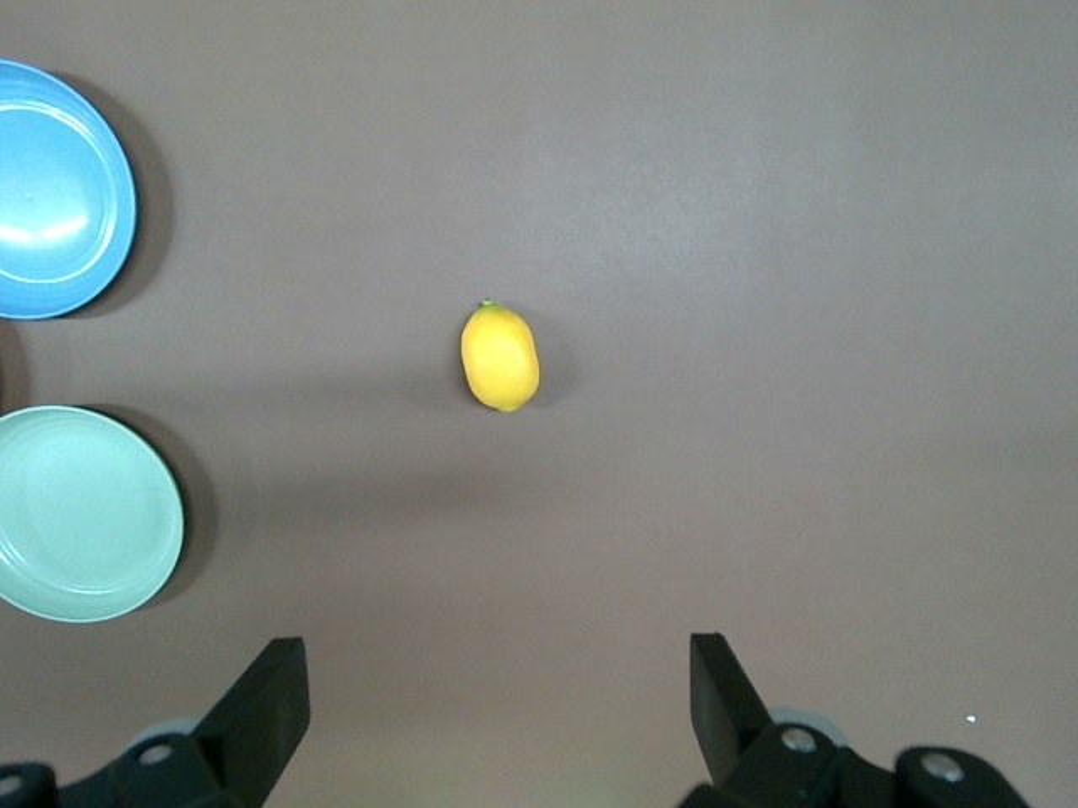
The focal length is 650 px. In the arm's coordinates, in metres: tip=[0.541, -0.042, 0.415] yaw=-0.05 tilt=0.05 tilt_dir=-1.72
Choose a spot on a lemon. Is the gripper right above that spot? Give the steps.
Lemon: at (499, 354)
Where the gripper would land: (527, 403)
Error right in the image ≈ -0.021 m
Error up in the image ≈ 0.042 m
Image right, in the arm's axes = (cos(yaw), sin(yaw)) = (cos(-0.05), sin(-0.05)) = (0.999, -0.050)
Image up, in the arm's axes = (-sin(yaw), cos(yaw)) = (0.050, 0.999)
Move = error right · image right + error up · image up = -0.021 · (0.999, -0.050) + 0.042 · (0.050, 0.999) = (-0.019, 0.043) m
Goal = tip + move = (0.541, -0.042) + (-0.019, 0.043) = (0.522, 0.001) m
Distance to move = √((-0.019)² + 0.043²) = 0.047 m
Lined up (within 0.02 m)? 0.047 ≥ 0.02, so no
